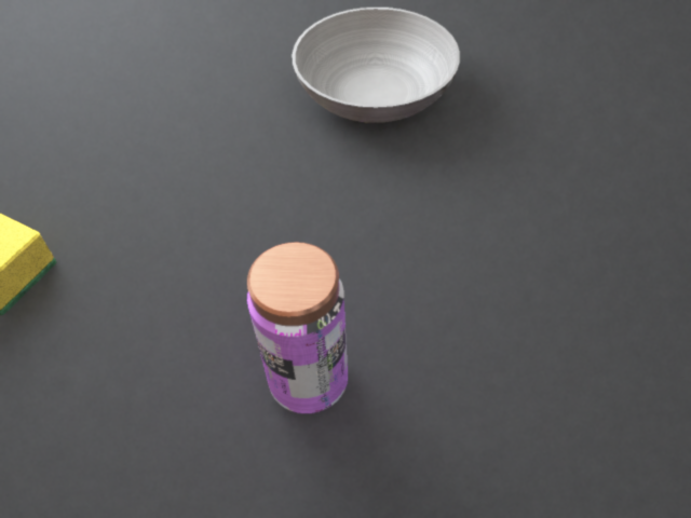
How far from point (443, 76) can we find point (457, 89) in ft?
0.111

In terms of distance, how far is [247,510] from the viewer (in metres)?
0.438

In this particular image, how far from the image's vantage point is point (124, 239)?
0.590m

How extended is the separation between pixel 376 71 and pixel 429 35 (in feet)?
0.226

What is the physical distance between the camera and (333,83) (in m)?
0.711

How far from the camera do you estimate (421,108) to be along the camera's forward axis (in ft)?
2.095

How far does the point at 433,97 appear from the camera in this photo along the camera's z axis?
63.2cm

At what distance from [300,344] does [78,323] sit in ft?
0.775

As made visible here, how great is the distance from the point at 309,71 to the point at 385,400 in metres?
0.376

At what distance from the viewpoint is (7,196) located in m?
0.626

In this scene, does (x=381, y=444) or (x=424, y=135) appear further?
(x=424, y=135)

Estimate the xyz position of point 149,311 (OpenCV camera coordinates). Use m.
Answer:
(-0.163, 0.043, 0.540)

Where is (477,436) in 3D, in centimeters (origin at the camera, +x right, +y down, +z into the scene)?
(9.5, 12.7, 46.6)

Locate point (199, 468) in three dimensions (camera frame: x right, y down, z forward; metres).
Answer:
(-0.103, 0.147, 0.457)

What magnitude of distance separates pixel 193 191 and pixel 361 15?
10.97 inches

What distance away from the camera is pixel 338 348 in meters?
0.428

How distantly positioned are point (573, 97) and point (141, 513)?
1.881 feet

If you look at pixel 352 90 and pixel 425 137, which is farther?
pixel 352 90

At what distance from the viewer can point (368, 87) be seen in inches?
27.88

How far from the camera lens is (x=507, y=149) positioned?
649 millimetres

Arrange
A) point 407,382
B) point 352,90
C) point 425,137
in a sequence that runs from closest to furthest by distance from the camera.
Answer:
point 407,382
point 425,137
point 352,90

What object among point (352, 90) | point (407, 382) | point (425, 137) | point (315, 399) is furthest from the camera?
point (352, 90)
